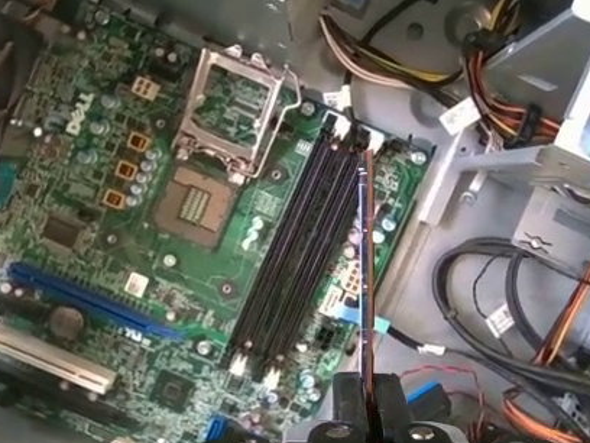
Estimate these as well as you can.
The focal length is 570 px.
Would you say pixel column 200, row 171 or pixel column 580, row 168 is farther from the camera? Pixel column 200, row 171
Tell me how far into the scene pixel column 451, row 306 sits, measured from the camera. ~35.8 cm
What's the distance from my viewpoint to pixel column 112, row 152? ~34.5 cm
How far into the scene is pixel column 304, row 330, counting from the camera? ~34.8 cm
